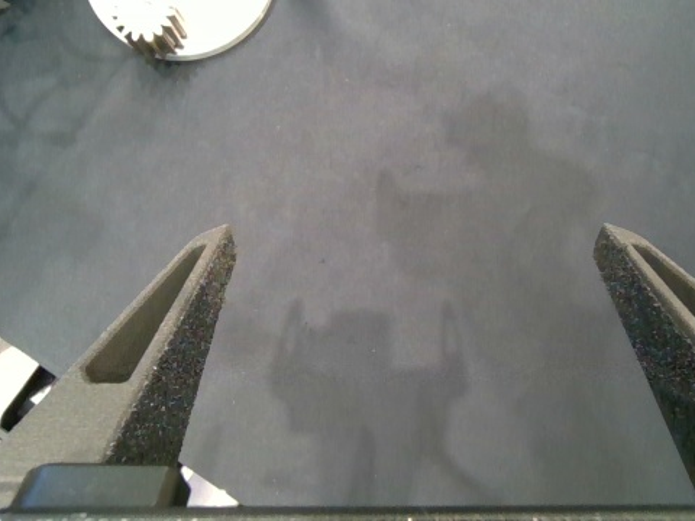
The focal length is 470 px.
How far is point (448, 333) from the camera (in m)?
0.33
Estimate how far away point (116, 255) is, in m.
0.33
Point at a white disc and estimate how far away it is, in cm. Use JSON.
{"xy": [217, 23], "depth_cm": 33.4}
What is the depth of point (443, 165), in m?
0.34
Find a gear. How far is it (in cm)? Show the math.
Position in the image: (164, 42)
Edge pixels: (116, 28), (184, 28)
Apparent size = 184 − 116 = 68 px
True size ≈ 4.7 cm
Distance = focal length × true size ÷ apparent size = 470 × 4.7 ÷ 68 = 32.5 cm
